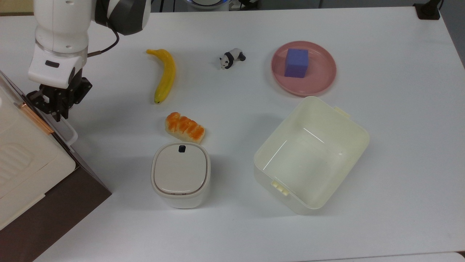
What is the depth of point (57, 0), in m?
0.49
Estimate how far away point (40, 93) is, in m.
0.65
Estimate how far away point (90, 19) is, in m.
0.56
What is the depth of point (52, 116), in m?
0.72
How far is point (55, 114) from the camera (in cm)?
71.8
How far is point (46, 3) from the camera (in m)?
0.49
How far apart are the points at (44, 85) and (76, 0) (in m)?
0.22
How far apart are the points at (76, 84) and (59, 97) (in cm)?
5.2
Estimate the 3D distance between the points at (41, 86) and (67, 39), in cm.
15.6
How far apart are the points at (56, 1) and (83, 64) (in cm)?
14.7
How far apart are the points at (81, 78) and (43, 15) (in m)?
0.17
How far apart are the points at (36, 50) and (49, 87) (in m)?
0.09
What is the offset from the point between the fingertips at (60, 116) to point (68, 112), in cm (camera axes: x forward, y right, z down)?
-1.1, 2.3, -1.0
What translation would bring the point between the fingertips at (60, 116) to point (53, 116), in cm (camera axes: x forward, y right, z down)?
-2.8, 0.0, 0.0
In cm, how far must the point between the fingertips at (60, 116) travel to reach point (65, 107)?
3.7
